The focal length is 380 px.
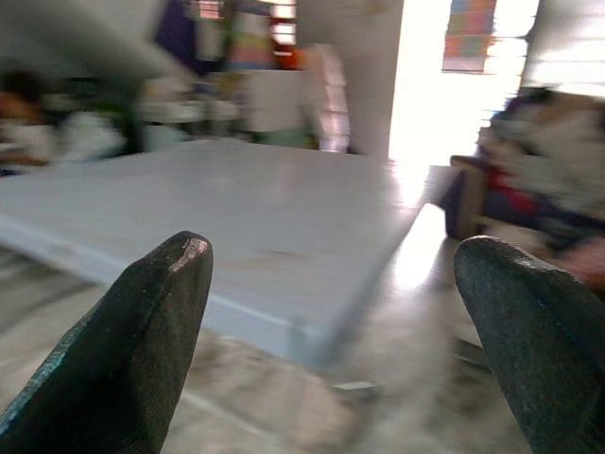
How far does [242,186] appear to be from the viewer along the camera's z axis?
2.735 ft

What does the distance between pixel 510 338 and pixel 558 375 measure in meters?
0.013

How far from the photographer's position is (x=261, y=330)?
0.339m

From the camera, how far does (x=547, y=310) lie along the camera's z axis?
0.068 meters

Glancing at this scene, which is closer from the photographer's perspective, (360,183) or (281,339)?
(281,339)

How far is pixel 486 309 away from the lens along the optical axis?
0.088m

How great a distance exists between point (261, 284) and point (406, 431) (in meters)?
0.834

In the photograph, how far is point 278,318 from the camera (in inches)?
13.08

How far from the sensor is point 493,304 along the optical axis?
0.277 feet

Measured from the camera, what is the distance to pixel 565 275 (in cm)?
7.4

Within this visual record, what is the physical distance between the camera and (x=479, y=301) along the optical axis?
0.297 feet

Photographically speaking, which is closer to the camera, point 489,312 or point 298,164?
point 489,312

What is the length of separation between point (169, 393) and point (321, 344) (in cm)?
25.8

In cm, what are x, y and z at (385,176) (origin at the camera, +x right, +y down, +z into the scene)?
(18.8, -10.3, 89.5)

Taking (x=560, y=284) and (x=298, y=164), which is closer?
(x=560, y=284)

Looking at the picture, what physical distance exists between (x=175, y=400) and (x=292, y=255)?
0.367 metres

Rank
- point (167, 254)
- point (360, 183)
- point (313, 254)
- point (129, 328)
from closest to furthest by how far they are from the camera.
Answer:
point (129, 328) < point (167, 254) < point (313, 254) < point (360, 183)

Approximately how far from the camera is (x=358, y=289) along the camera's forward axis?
386mm

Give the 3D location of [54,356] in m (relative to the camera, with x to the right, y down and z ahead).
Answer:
(-0.039, 0.021, 0.060)

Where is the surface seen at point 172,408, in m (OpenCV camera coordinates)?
(-0.027, 0.038, 0.077)

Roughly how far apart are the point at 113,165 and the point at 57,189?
0.131 m

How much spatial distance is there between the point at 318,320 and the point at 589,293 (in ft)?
0.906

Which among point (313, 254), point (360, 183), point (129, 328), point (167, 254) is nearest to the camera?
point (129, 328)
